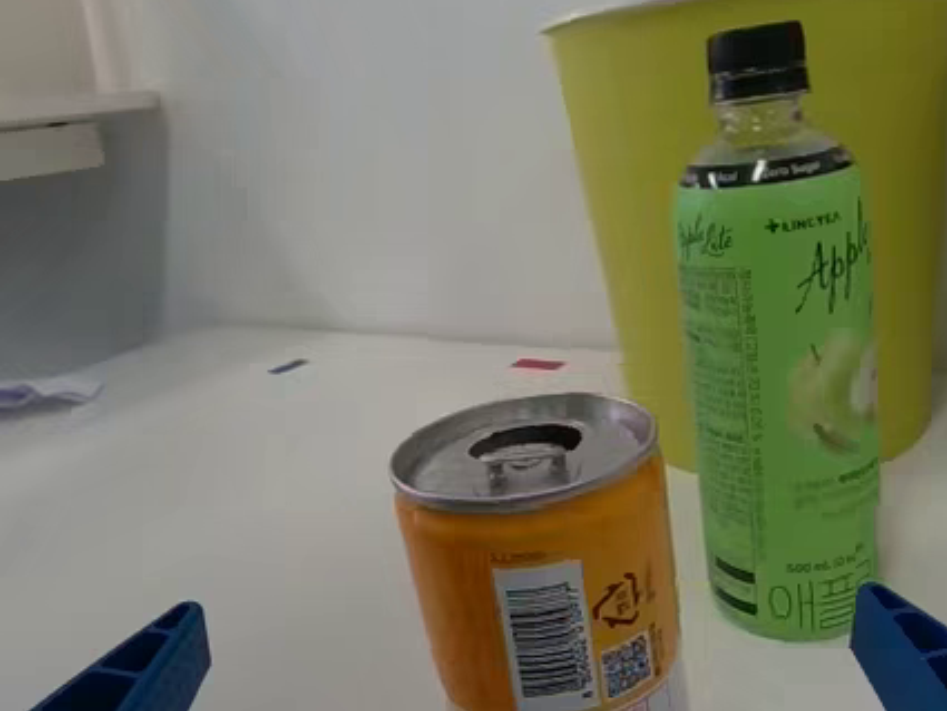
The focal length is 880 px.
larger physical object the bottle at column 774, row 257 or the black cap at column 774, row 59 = the bottle
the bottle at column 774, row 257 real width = 5.8 cm
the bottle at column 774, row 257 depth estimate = 26.3 cm
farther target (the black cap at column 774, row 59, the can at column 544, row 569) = the black cap
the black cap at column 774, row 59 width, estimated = 2.0 cm
